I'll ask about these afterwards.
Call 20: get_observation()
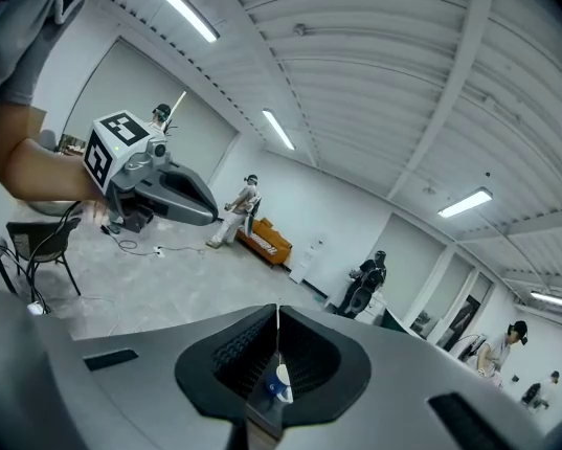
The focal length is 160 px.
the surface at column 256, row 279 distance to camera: 8.7 feet
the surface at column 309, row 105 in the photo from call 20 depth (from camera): 6.7 feet
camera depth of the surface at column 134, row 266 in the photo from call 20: 4.2 feet
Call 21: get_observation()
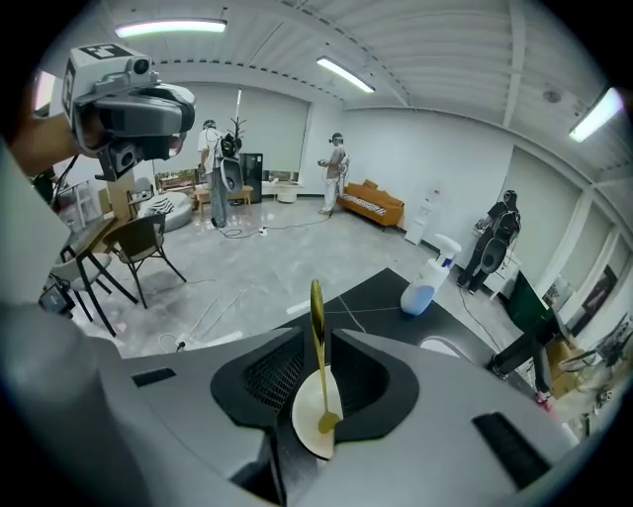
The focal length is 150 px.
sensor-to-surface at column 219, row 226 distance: 6.4 feet
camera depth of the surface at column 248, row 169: 8.3 feet
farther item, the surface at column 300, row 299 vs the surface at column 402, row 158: The surface at column 402, row 158
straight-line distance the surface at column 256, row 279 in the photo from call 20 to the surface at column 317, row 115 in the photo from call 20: 9.5 feet
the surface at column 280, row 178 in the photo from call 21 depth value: 11.6 feet
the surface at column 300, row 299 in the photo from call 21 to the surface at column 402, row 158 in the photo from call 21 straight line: 11.0 feet
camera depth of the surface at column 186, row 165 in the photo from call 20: 10.7 feet
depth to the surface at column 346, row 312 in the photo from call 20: 8.5 feet
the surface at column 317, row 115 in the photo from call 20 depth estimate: 7.1 feet
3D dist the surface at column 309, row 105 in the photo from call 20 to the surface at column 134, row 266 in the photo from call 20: 10.1 feet
